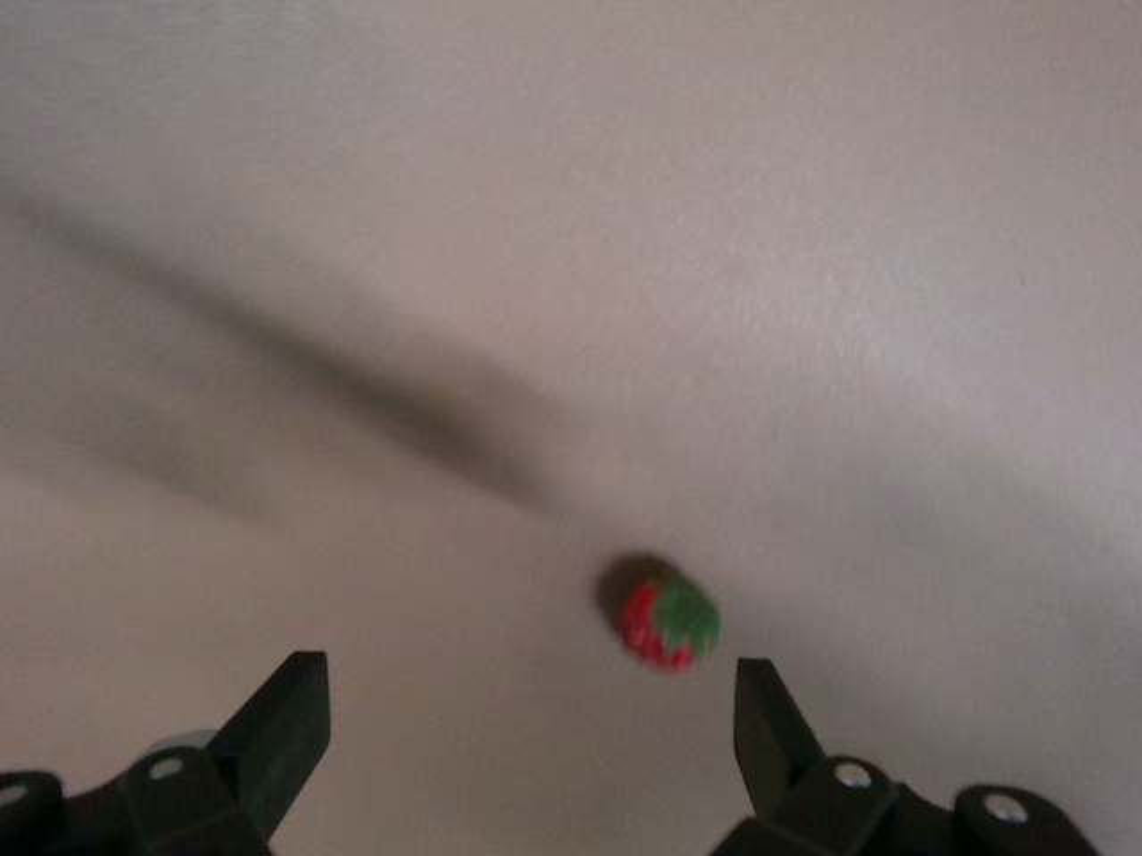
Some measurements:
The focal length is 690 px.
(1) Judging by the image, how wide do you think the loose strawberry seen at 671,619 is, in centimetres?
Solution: 3.1
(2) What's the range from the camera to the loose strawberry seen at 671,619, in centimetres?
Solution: 21.8
